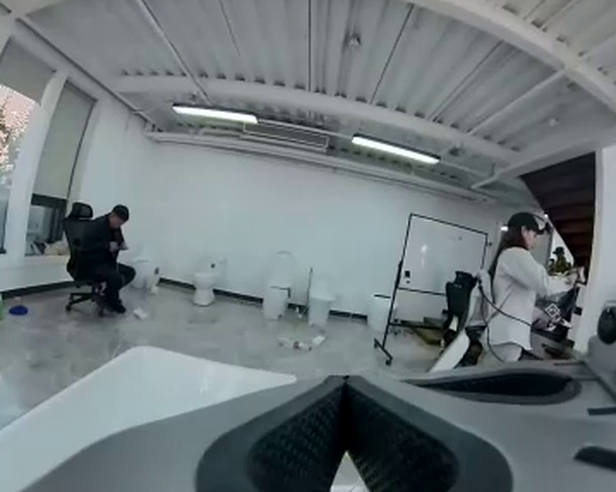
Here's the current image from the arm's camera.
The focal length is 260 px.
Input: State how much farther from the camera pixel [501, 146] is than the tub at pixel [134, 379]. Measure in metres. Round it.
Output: about 1.8 m
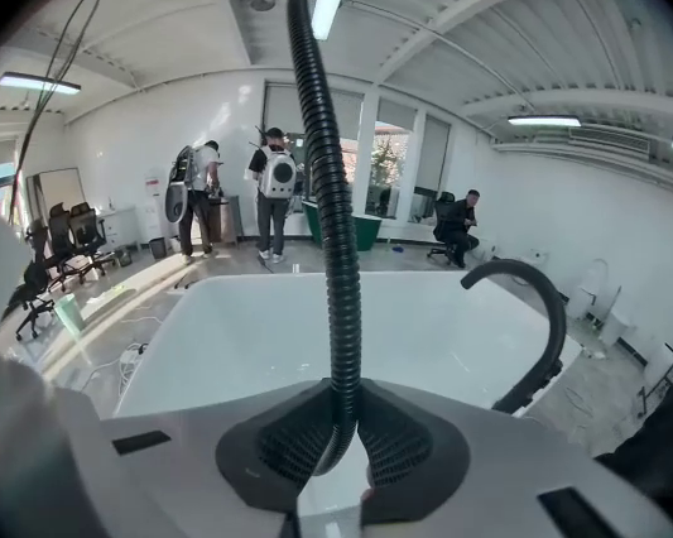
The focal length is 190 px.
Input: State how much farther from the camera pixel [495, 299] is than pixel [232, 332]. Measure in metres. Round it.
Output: about 0.2 m
